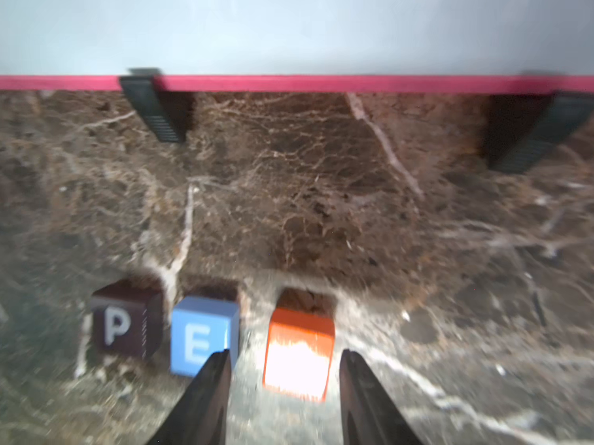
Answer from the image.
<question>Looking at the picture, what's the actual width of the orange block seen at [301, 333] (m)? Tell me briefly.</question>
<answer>Something like 0.028 m.</answer>
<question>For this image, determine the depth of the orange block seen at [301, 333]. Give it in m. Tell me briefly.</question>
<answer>0.117 m or so.</answer>
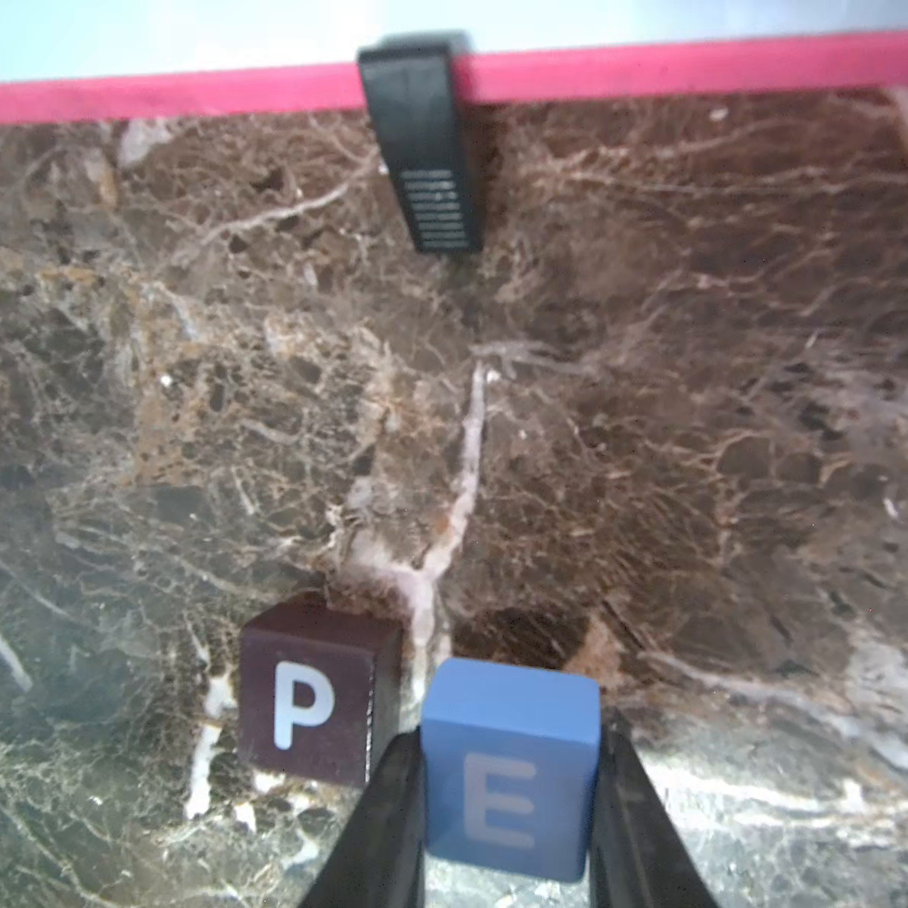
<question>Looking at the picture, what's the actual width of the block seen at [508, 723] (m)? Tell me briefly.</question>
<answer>Something like 0.028 m.</answer>
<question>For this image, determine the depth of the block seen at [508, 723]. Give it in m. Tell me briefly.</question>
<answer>0.082 m or so.</answer>
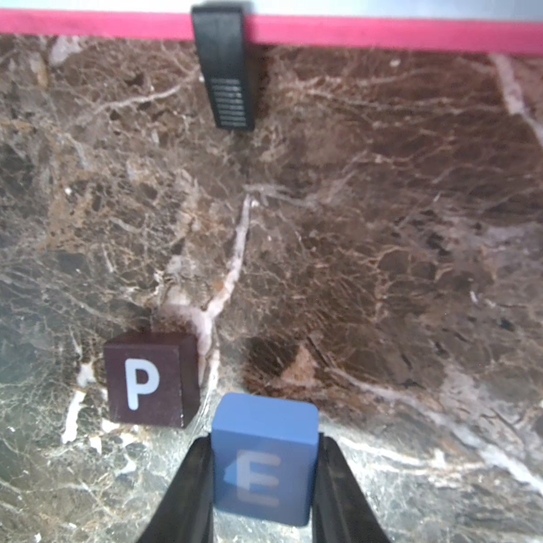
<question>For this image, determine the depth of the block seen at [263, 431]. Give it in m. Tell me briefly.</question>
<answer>0.081 m or so.</answer>
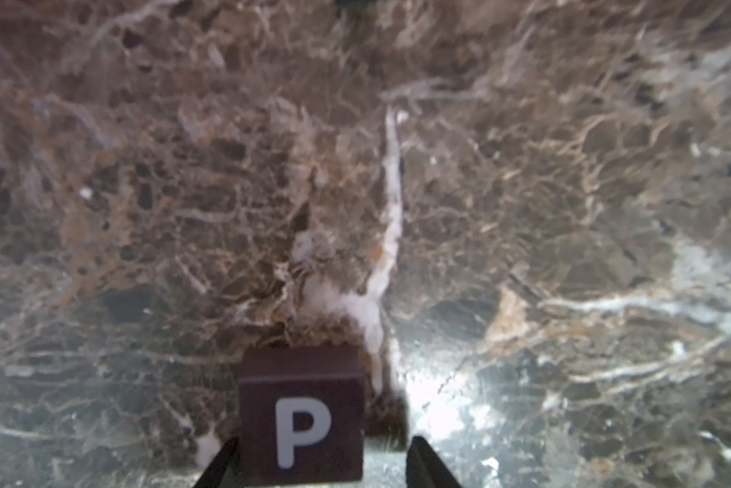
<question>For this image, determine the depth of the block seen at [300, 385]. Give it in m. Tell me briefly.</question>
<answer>0.076 m or so.</answer>
